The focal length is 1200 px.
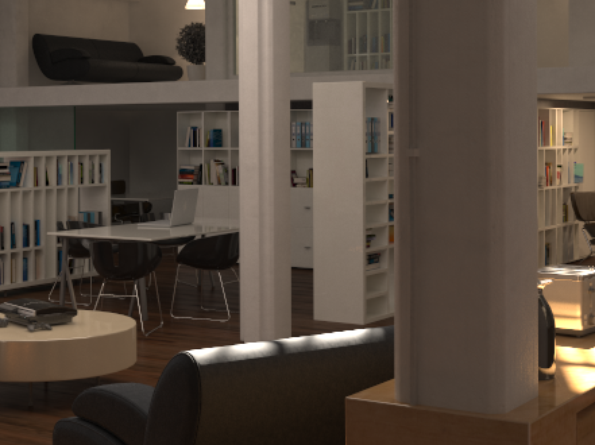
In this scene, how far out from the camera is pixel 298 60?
1928 centimetres

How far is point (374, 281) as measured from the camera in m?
14.1

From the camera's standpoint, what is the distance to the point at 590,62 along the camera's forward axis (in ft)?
57.0

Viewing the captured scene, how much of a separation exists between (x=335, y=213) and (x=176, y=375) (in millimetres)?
8143

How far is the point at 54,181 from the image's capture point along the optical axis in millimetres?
16123

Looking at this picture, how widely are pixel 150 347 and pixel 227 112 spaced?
8300 mm

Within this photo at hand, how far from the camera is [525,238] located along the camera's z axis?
4.38 metres

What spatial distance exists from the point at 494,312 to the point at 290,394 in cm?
180

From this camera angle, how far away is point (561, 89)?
1612 cm

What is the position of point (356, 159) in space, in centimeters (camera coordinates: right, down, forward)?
(65, -70, 1342)

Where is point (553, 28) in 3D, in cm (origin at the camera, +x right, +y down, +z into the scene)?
(441, -336, 2106)

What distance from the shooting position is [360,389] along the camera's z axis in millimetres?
6070

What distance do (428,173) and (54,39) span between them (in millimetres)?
19561

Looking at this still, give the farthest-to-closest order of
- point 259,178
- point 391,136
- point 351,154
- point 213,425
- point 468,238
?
point 391,136
point 351,154
point 259,178
point 213,425
point 468,238

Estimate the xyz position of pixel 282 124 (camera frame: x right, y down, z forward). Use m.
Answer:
(-0.15, -1.00, 12.19)

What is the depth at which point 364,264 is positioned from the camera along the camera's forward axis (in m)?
13.5

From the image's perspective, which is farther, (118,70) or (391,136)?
(118,70)

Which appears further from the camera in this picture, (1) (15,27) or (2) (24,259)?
(1) (15,27)

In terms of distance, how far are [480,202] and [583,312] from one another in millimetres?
1799

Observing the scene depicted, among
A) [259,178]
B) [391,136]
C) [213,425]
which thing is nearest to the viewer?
[213,425]

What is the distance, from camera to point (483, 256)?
4205 mm

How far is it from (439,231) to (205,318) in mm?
9621
